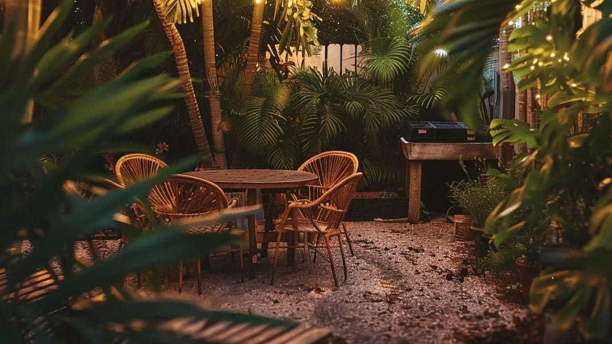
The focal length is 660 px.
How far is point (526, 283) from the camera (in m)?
3.545
